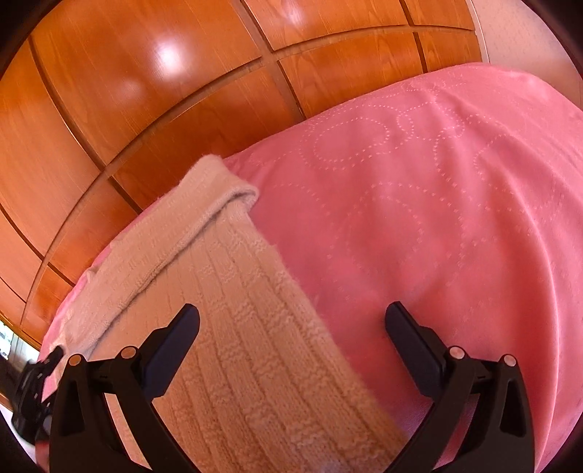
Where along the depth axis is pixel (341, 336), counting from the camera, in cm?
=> 11.5 centimetres
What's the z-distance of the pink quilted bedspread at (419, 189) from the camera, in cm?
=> 16.0 centimetres
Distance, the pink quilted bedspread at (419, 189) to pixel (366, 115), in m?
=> 0.199 metres
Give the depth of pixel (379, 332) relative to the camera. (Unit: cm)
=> 10.6 centimetres
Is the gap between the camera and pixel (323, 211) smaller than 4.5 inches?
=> nope
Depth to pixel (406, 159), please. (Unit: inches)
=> 7.5 inches
